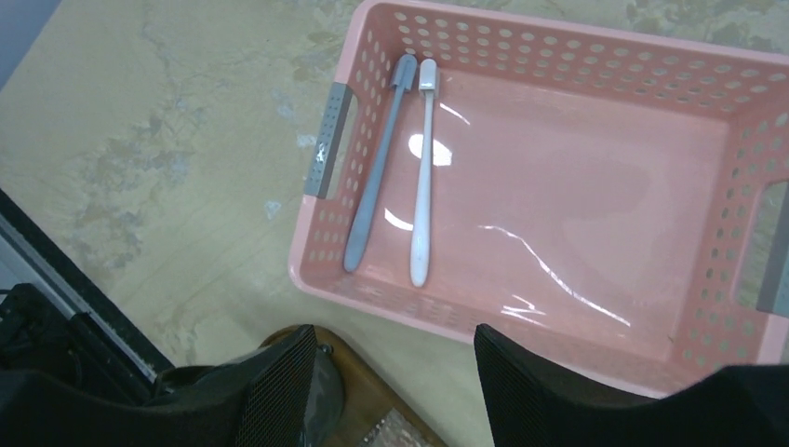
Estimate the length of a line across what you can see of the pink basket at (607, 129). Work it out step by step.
Actual size ≈ 29.1 cm
Opposite edges: (312, 164), (750, 231)
Size in pixels = √((750 - 312)² + (231 - 164)²) = 443 px
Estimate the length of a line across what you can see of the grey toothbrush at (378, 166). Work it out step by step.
Actual size ≈ 18.5 cm
Opposite edges: (350, 271), (409, 54)
Size in pixels = √((409 - 350)² + (271 - 54)²) = 225 px
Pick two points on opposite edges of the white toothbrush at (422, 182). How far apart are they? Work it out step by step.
Actual size ≈ 18.4 cm
Opposite edges: (418, 286), (429, 59)
Size in pixels = √((429 - 418)² + (286 - 59)²) = 227 px
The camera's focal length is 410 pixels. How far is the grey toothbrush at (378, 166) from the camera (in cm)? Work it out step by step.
Distance = focal length · actual size / size in pixels = 410 · 18.5 / 225 = 33.7 cm
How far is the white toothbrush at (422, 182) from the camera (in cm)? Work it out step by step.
Distance = focal length · actual size / size in pixels = 410 · 18.4 / 227 = 33.2 cm
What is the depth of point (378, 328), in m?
0.349
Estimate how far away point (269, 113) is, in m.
0.377
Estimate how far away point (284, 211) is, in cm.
37.0
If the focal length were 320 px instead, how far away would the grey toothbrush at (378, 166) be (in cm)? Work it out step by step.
Distance = focal length · actual size / size in pixels = 320 · 18.5 / 225 = 26.3 cm
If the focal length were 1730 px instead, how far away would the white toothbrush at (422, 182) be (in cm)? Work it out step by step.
Distance = focal length · actual size / size in pixels = 1730 · 18.4 / 227 = 140.2 cm
